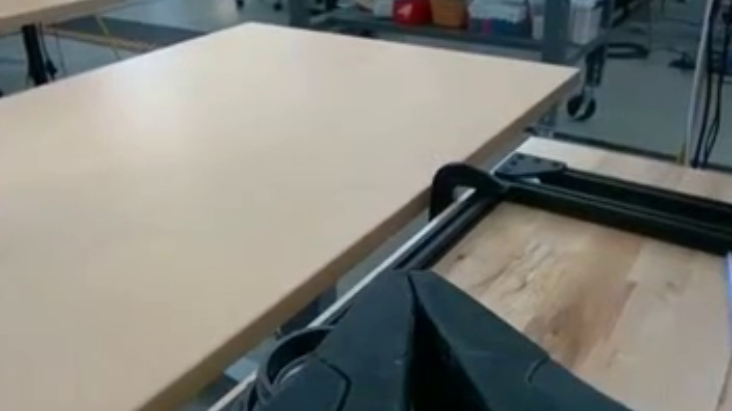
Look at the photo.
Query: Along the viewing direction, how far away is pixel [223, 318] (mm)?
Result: 534 mm
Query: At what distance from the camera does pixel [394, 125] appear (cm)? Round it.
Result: 88 cm
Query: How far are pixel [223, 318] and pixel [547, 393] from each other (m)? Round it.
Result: 0.49 m
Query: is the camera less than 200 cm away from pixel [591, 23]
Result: Nope
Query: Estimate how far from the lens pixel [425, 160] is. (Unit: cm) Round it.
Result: 78 cm
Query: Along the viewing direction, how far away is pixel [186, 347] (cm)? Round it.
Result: 50 cm
